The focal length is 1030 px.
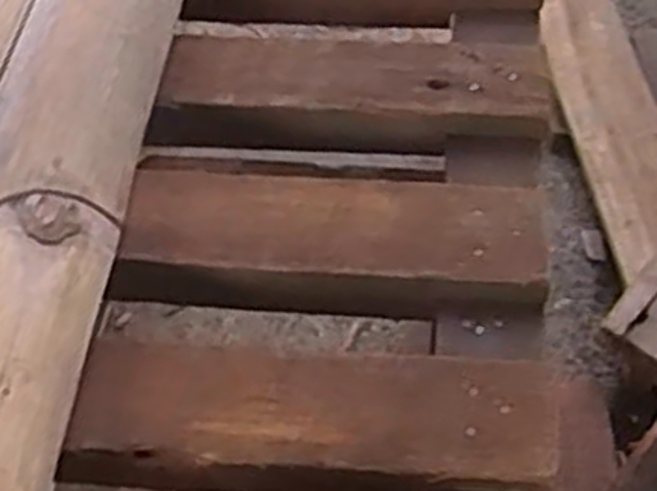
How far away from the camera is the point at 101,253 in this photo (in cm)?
51.2

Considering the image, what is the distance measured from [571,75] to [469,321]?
68.1 cm

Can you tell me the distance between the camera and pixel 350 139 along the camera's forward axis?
59.8 centimetres

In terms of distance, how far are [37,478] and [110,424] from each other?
3.7cm

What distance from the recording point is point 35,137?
543mm

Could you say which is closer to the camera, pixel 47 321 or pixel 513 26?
pixel 47 321

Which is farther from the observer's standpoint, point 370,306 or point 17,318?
point 370,306

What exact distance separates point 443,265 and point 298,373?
0.091 meters

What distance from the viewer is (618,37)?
117.1 centimetres

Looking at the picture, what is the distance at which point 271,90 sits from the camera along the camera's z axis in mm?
585

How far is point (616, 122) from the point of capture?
3.581 ft

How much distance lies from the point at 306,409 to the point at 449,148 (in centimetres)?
19.5

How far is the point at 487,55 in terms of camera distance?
0.596 metres

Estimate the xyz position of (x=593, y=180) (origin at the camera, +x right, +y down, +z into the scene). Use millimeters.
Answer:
(275, -68, 1052)

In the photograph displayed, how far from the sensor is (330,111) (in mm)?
584

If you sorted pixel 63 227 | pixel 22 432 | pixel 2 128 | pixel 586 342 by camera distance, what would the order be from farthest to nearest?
pixel 586 342 > pixel 2 128 > pixel 63 227 > pixel 22 432

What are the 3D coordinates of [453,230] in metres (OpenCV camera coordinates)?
(0.064, -0.008, 0.522)

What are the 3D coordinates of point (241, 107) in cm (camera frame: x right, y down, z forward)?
(-4.9, -7.8, 58.9)

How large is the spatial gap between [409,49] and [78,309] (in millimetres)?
243

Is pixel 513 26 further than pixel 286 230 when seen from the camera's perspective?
Yes

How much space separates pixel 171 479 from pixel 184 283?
10.3 centimetres

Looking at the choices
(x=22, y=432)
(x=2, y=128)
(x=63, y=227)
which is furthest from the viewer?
(x=2, y=128)

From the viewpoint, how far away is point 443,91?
1.899 feet
